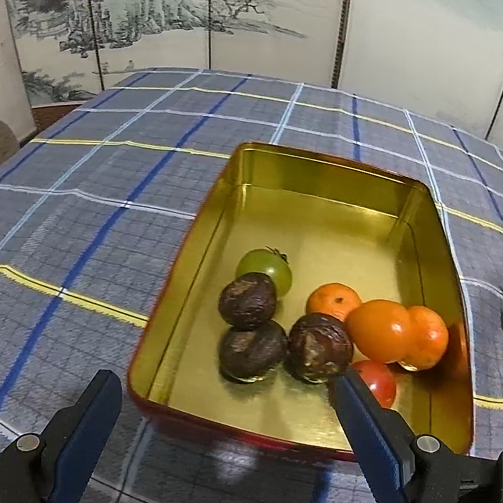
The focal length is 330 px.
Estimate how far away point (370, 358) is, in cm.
17.2
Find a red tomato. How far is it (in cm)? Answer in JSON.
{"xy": [374, 374], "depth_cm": 16.5}
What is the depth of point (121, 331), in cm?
21.4
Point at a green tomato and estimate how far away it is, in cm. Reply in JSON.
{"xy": [268, 261], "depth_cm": 20.9}
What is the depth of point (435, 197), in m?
0.322
